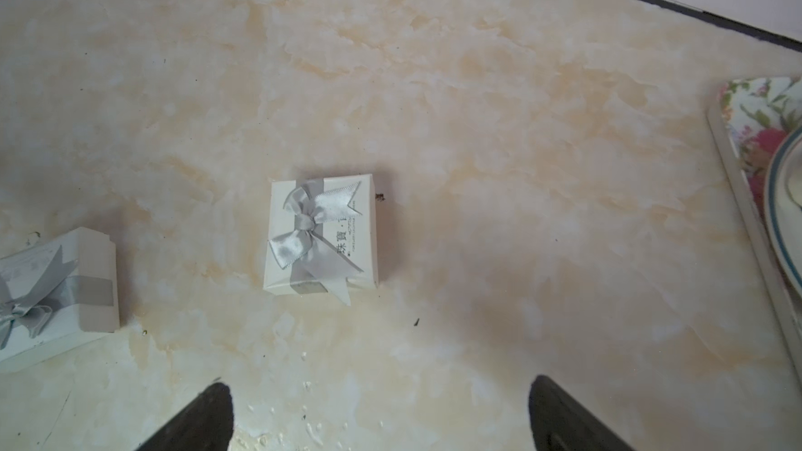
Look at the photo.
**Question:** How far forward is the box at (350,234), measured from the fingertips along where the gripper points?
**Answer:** 125 mm.

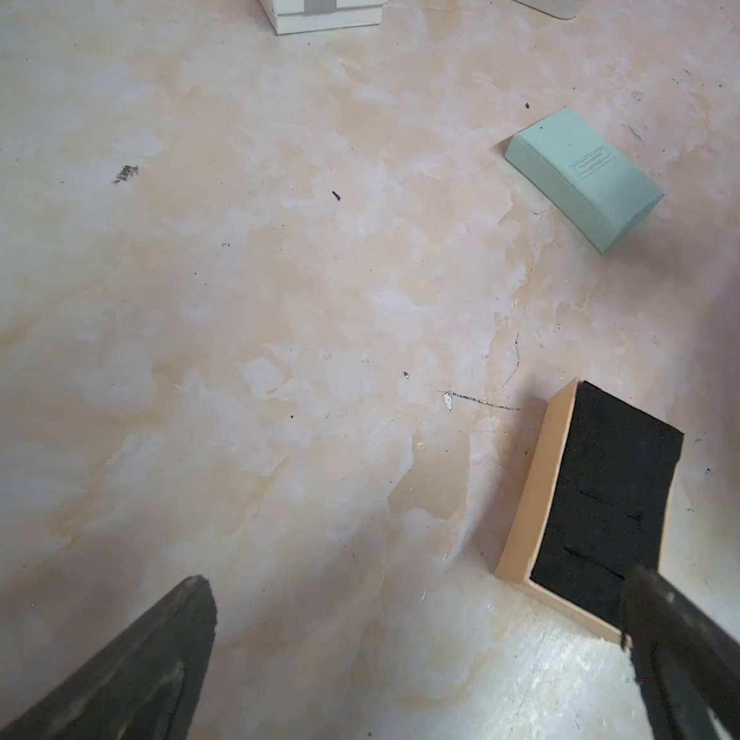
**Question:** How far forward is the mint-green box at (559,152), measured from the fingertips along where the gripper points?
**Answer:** 205 mm.

